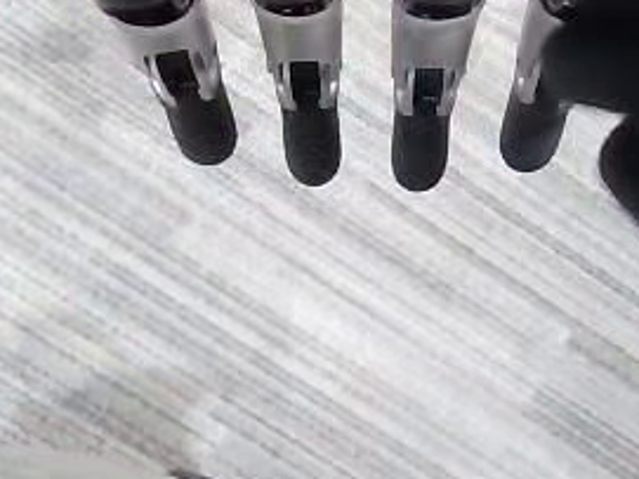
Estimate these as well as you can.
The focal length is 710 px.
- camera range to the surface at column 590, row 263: 0.58 metres.
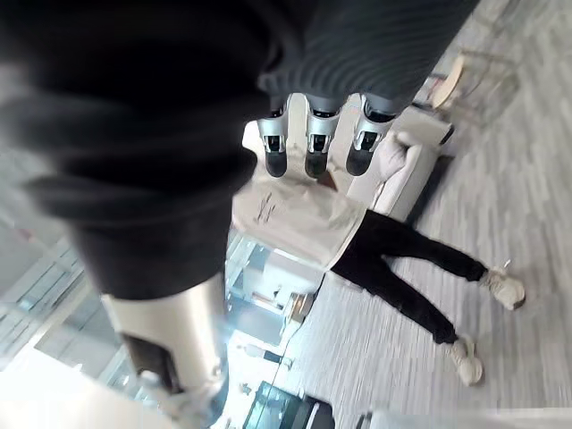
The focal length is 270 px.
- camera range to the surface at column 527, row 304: 0.87 metres.
